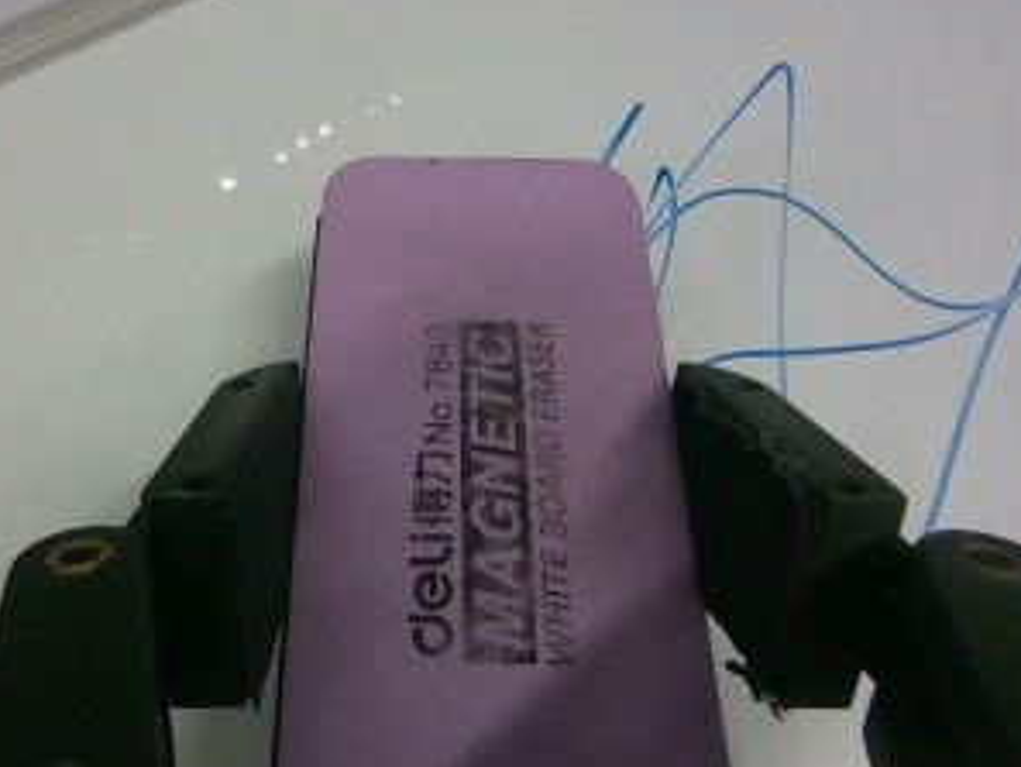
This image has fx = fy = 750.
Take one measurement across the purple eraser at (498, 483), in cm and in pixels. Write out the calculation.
Real size: about 4.4 cm
Edges: (304, 483), (678, 483)
Apparent size = 678 - 304 = 374 px
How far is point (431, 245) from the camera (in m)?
0.101
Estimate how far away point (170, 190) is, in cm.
15.4
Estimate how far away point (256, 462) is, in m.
0.075
